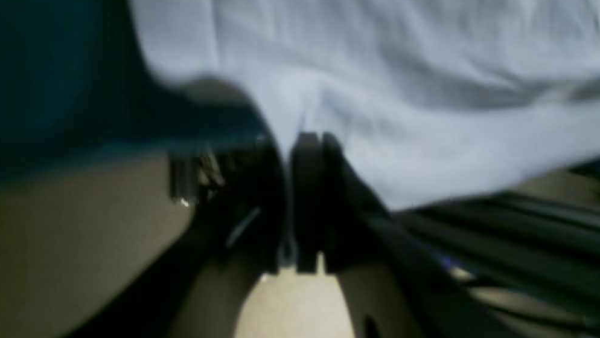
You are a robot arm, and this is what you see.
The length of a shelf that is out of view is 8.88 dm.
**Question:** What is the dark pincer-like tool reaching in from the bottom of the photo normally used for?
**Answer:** It is normally used for gripping and picking things up.

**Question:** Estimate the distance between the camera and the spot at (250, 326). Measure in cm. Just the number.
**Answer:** 102.3

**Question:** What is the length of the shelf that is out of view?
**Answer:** 8.88 dm

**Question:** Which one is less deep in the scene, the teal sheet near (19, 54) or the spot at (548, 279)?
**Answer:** teal sheet near (19, 54)

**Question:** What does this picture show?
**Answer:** It shows a blurry close-up of a dark gripper at a piece of pale, cloth-like material.

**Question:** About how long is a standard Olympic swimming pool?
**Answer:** A standard Olympic swimming pool is 50 metres long.

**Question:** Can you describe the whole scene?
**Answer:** A pale bluish-white, cloth-like material drapes across the upper part of the view, with a dark teal area on the left. A black gripper reaches up from the bottom to meet it. Below is a beige surface, with dark shapes on the right, and everything is quite blurry.

